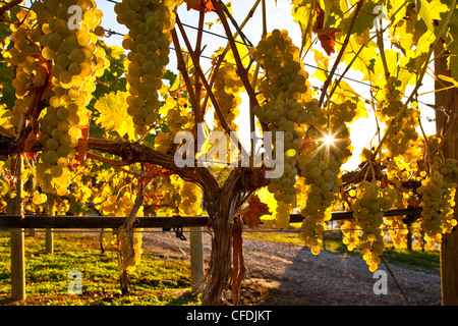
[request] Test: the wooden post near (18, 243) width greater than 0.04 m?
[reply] Yes
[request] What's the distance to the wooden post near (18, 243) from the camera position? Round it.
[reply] 3.7 m
